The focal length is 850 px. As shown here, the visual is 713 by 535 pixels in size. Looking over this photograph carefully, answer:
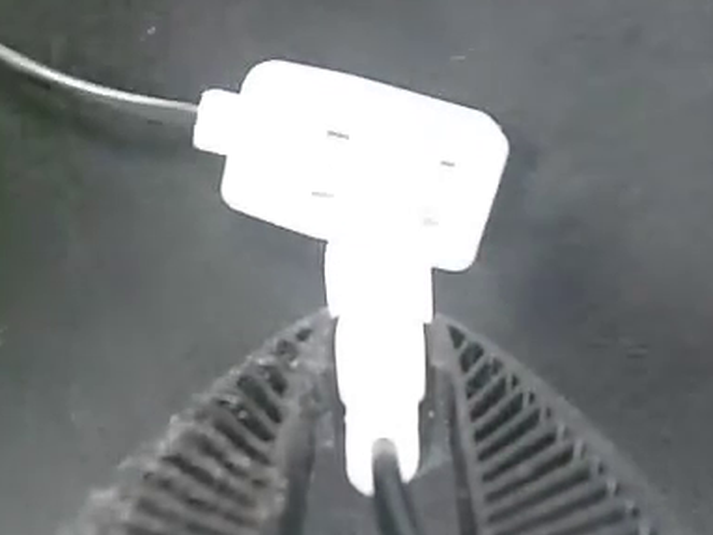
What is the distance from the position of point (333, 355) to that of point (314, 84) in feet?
0.172

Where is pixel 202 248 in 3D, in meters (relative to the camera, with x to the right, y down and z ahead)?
(-0.032, -0.004, 0.182)

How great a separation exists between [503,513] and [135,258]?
4.58 inches

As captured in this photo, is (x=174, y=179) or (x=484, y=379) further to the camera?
(x=174, y=179)

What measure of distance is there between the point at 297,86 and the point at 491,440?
7.7cm

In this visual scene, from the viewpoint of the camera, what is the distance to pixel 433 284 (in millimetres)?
182

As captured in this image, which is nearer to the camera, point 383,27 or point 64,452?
point 383,27

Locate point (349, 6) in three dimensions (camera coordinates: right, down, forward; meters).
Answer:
(-0.001, -0.051, 0.165)

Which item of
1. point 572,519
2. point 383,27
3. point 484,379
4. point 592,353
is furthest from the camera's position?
point 592,353

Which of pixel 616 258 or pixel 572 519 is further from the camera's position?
pixel 616 258

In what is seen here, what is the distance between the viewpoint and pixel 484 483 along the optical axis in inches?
3.62

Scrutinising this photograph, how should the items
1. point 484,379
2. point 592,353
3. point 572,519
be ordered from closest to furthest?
point 572,519
point 484,379
point 592,353

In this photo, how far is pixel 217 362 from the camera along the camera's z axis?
7.49 inches

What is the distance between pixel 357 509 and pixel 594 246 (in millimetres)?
82

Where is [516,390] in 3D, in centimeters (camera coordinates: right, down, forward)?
(2.0, 1.6, 10.7)

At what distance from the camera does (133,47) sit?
0.556 feet

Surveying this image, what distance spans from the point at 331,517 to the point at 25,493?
6.9 cm

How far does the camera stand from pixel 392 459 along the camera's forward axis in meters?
0.113

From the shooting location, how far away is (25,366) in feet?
0.629

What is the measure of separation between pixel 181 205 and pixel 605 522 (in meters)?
0.118

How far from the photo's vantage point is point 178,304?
186 mm

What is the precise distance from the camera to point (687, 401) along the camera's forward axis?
0.622 feet

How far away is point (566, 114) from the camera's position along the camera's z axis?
0.170 meters
